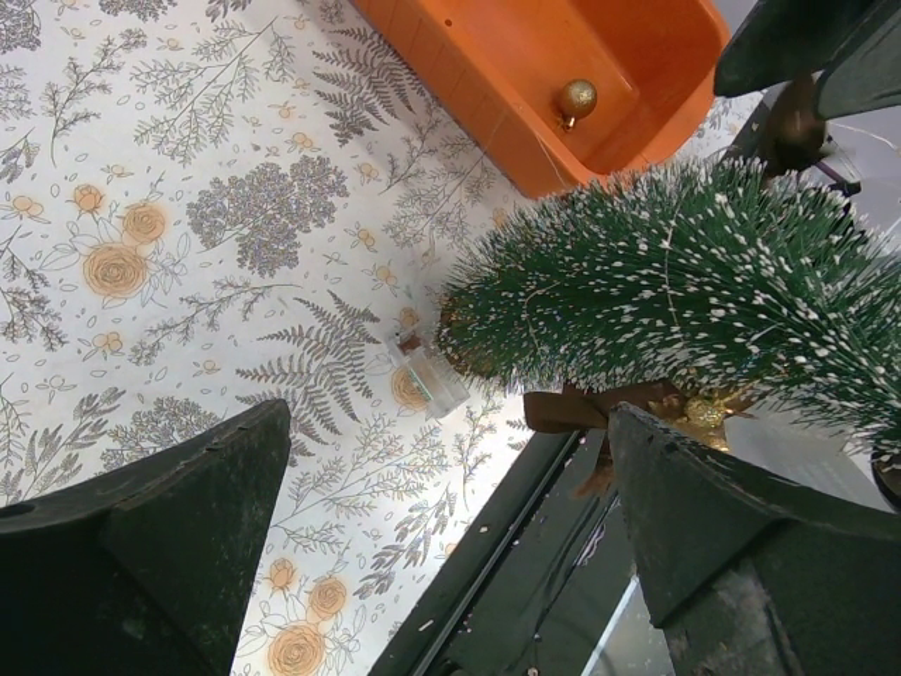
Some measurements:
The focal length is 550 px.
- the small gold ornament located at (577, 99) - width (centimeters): 3.9
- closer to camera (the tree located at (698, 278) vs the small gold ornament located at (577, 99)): tree
